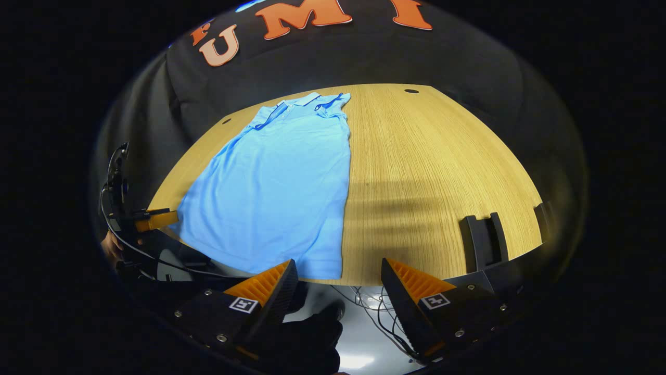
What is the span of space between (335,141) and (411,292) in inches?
10.97

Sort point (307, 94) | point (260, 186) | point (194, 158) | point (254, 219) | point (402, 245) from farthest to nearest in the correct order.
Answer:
1. point (307, 94)
2. point (194, 158)
3. point (260, 186)
4. point (254, 219)
5. point (402, 245)

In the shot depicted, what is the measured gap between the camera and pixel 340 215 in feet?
0.66

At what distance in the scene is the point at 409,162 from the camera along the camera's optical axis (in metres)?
0.23

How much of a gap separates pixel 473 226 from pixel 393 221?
0.10 meters

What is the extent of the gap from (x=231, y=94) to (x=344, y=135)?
745 millimetres

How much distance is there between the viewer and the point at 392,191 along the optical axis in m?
0.21

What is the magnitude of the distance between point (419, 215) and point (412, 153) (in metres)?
0.12

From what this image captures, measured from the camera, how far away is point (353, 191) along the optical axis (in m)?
0.22

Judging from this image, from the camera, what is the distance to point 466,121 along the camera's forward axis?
0.28 m

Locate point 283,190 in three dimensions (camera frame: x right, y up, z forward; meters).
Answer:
(-0.075, 0.003, 0.242)

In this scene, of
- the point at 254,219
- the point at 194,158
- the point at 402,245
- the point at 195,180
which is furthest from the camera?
the point at 194,158

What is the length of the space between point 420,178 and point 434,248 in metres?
0.11

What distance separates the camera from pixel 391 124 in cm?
30.3

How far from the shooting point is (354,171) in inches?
9.46

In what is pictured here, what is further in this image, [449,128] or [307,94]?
[307,94]

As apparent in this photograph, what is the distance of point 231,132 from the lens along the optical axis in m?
0.46

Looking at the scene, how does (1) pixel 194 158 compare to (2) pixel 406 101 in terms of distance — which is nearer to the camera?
(2) pixel 406 101

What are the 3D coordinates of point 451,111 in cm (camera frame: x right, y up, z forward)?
(31.8, 24.8, 31.7)

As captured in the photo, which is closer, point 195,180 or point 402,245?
point 402,245

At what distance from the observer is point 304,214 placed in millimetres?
210

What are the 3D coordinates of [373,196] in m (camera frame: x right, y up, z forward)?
(0.051, -0.006, 0.208)

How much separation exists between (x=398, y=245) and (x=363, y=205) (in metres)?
0.07
